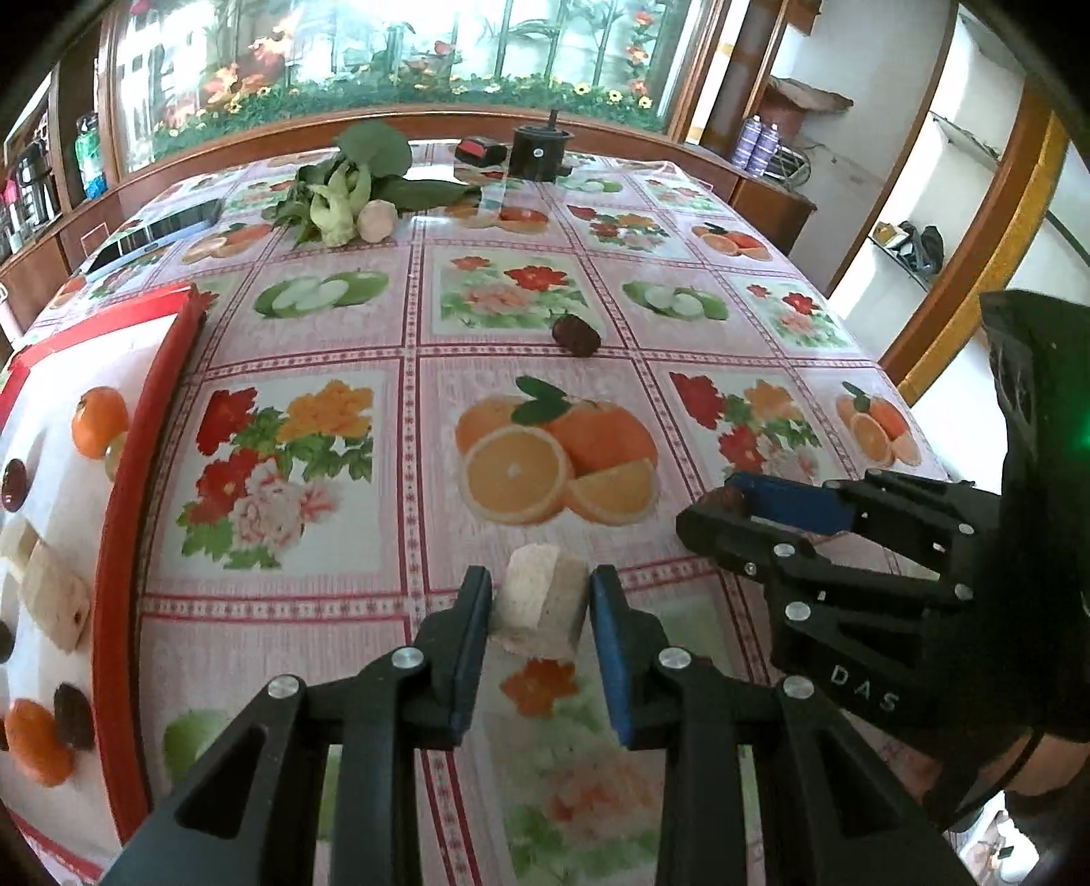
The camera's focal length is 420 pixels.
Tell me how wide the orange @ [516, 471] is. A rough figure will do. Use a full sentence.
The estimated width of the orange @ [516, 471] is 41 mm.
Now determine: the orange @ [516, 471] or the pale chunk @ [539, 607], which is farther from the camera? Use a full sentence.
Of the two, the orange @ [516, 471] and the pale chunk @ [539, 607], the farther is the orange.
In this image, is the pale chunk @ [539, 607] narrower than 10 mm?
No
